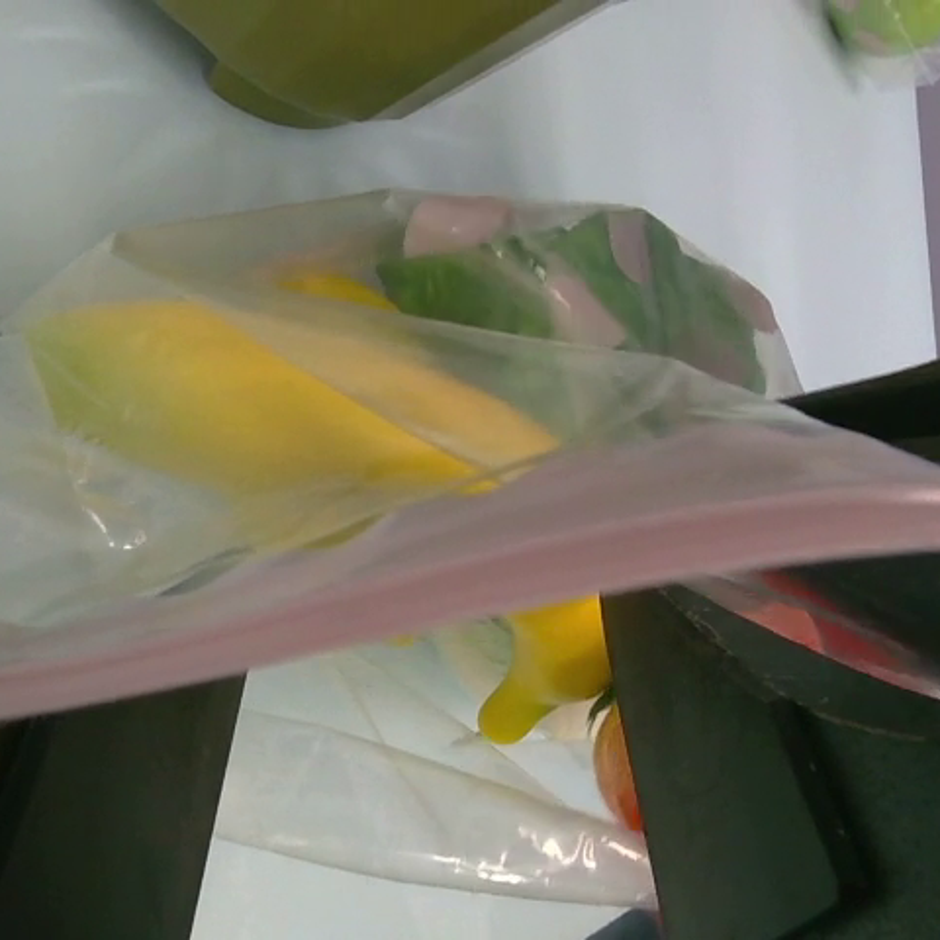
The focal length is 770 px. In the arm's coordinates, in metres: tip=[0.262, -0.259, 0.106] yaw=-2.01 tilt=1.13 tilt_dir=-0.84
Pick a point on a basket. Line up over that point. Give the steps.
Basket: at (373, 40)
Where the gripper would land: (215, 552)
Offset right in the image ≈ 0.009 m
Offset up in the image ≈ 0.125 m
Image right, in the arm's axes = (cos(yaw), sin(yaw)) = (cos(-2.01), sin(-2.01)) = (-0.425, -0.905)
Image up, in the arm's axes = (-sin(yaw), cos(yaw)) = (0.905, -0.425)
Move = offset right * image right + offset up * image up = 0.009 * (-0.425, -0.905) + 0.125 * (0.905, -0.425) = (0.109, -0.061) m
New position = tip + move = (0.262, -0.259) + (0.109, -0.061) = (0.371, -0.320) m
Length of the move = sqrt(0.109^2 + (-0.061)^2) = 0.125 m
Lined up already (within 0.02 m)? 0.125 >= 0.02, so no
